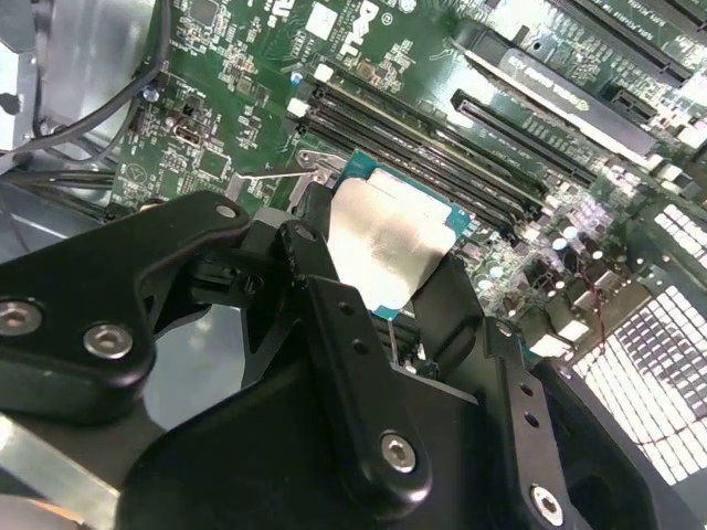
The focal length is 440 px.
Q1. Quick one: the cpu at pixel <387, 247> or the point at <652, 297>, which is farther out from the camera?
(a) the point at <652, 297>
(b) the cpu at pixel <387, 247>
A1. (a) the point at <652, 297>

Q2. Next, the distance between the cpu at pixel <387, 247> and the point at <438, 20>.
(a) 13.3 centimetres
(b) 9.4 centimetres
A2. (a) 13.3 centimetres

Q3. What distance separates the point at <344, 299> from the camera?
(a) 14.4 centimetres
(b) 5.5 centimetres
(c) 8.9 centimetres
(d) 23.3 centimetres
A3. (c) 8.9 centimetres

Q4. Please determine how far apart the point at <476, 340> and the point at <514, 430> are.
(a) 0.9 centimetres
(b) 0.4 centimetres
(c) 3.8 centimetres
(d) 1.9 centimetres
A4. (c) 3.8 centimetres

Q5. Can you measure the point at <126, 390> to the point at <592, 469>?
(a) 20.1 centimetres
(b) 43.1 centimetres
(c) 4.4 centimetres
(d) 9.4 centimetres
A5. (d) 9.4 centimetres

